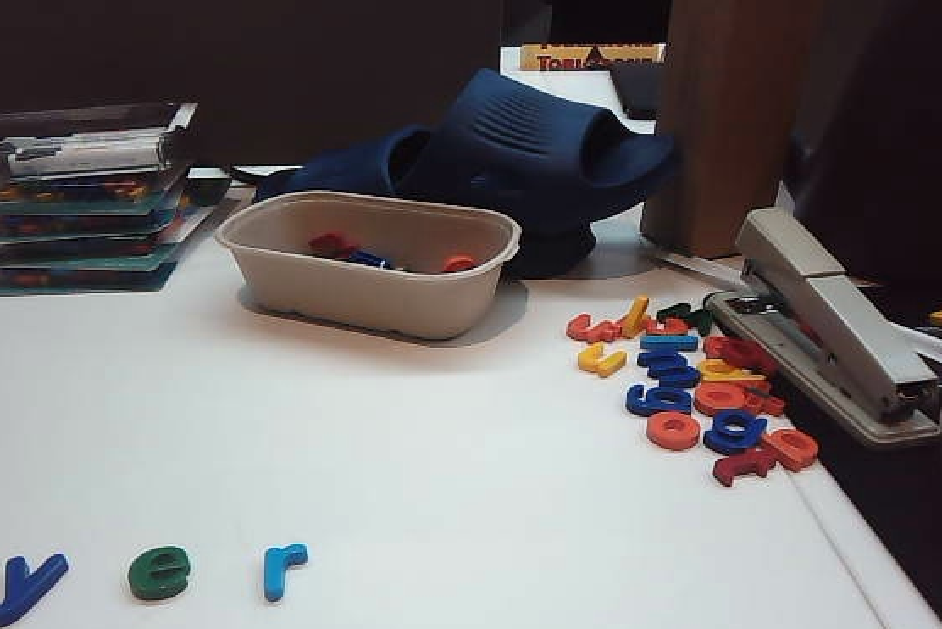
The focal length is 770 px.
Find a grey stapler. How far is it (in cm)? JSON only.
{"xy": [805, 312], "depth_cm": 40.0}
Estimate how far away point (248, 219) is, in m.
0.515
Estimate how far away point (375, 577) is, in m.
0.300
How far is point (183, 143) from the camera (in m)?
0.610
